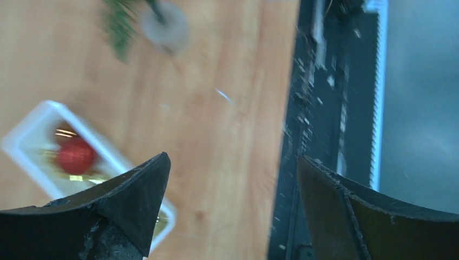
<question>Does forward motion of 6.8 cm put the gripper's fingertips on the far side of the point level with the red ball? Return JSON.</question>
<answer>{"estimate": false}</answer>
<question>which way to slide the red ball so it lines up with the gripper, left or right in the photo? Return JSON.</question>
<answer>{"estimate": "right"}</answer>
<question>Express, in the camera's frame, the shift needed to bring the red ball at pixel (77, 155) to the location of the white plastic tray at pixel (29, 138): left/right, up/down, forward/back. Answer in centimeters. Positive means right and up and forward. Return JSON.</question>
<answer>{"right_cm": -9.6, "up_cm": 2.4, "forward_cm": 3.0}</answer>
